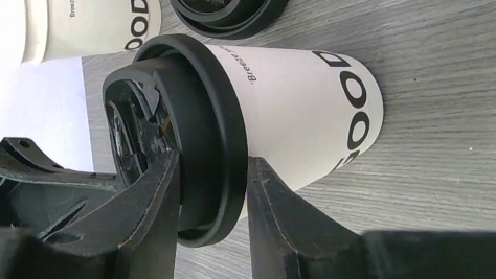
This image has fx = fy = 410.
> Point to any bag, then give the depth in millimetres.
I don't see the bag anywhere in the frame.
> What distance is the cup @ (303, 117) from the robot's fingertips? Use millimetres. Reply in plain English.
roughly 45mm
